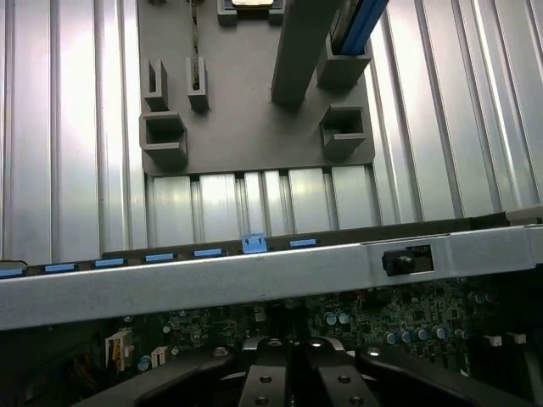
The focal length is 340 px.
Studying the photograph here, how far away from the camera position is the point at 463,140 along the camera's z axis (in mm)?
322

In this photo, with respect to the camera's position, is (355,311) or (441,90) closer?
(355,311)

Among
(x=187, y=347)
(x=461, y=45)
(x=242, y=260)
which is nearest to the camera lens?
(x=242, y=260)

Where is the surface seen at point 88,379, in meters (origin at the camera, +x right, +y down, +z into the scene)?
(-0.103, 0.097, 0.187)

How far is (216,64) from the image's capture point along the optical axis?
0.32 metres

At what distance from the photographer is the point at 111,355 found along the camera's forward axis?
22.3cm

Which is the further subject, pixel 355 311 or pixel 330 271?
pixel 355 311

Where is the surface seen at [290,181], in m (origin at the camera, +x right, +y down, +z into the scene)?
(0.018, -0.024, 0.305)

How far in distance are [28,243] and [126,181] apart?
0.10m

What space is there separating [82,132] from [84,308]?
23.6 centimetres

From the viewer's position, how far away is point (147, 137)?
26.2 centimetres

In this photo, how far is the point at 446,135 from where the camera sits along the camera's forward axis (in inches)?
12.70

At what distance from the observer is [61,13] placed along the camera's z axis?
320mm

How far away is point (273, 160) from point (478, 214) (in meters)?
0.20

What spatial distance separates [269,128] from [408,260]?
0.714 feet

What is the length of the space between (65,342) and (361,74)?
0.33 metres

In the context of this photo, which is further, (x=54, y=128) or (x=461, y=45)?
(x=461, y=45)

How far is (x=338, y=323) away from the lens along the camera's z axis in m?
0.27

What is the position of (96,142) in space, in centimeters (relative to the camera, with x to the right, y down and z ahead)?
(-15.7, -5.9, 29.9)

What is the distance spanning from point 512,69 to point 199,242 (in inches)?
14.08

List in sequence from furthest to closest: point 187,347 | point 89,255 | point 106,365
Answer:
1. point 89,255
2. point 187,347
3. point 106,365

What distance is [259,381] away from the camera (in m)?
0.08

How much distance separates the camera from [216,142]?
303 millimetres
